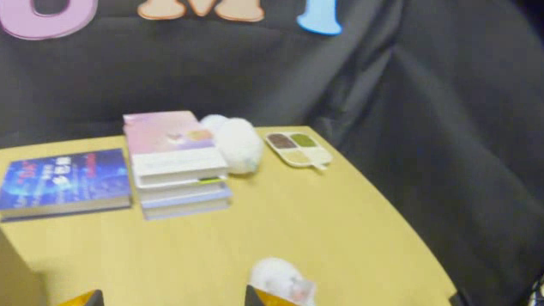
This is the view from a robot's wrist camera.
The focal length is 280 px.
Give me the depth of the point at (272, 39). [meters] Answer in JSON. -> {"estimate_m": 0.795}
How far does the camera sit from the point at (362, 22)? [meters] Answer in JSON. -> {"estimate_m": 0.892}
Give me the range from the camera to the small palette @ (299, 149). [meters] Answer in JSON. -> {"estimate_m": 0.748}
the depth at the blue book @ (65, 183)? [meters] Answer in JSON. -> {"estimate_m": 0.393}
